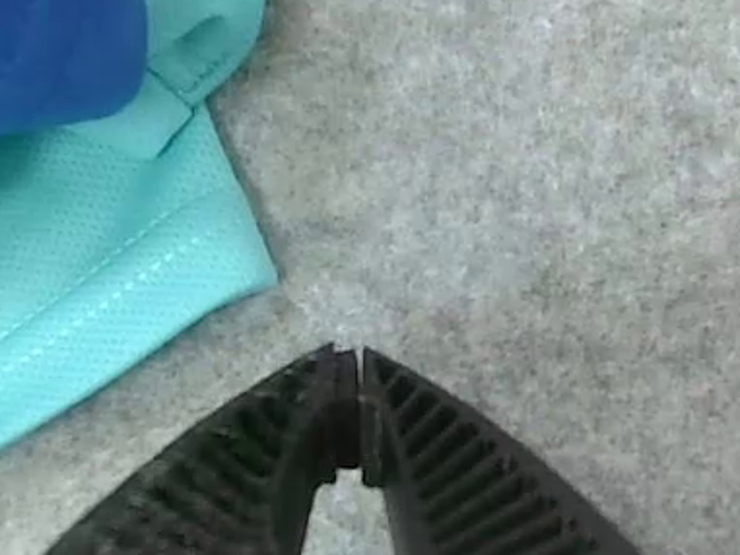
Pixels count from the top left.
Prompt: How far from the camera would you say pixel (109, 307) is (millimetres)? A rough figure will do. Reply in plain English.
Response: The distance from the camera to pixel (109, 307) comes out to 163 mm.

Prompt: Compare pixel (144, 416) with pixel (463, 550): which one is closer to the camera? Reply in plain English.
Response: Between pixel (144, 416) and pixel (463, 550), the one closer to the camera is pixel (463, 550).

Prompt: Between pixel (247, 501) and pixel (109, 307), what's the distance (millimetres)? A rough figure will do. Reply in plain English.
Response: Going straight from pixel (247, 501) to pixel (109, 307) covers 74 mm.

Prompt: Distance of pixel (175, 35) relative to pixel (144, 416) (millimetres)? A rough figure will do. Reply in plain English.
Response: A straight line from pixel (144, 416) to pixel (175, 35) would be 73 mm long.

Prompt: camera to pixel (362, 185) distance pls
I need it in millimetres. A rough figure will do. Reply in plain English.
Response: The camera is separated from pixel (362, 185) by 172 mm.

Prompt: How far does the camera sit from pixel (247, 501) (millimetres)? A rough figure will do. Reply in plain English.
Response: Pixel (247, 501) is at a depth of 100 mm.

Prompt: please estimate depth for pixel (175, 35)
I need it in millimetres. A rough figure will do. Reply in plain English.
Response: The scene depth at pixel (175, 35) is 163 mm.

